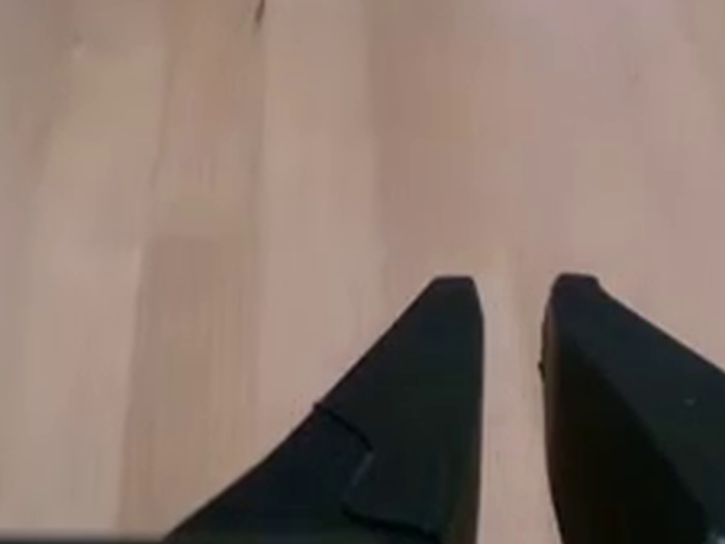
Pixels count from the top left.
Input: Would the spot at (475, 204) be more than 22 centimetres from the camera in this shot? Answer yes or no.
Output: Yes.
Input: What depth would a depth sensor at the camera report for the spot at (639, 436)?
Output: 7.5 centimetres.
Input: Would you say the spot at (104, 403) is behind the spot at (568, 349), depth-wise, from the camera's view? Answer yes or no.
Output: Yes.
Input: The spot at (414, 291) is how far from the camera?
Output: 39.4 centimetres.
